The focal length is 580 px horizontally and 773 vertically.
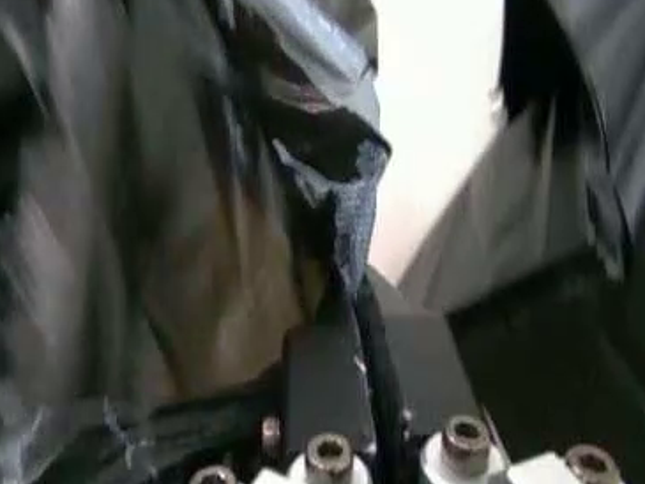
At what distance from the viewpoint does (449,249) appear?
35.0 cm

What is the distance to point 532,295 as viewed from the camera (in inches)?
10.61

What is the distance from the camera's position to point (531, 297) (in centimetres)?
27.1

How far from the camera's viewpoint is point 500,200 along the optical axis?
31.5cm

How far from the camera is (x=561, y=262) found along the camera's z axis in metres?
0.25

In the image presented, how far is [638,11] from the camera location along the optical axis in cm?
19.8

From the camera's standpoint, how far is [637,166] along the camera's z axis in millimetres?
214

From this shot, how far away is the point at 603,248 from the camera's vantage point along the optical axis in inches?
9.37
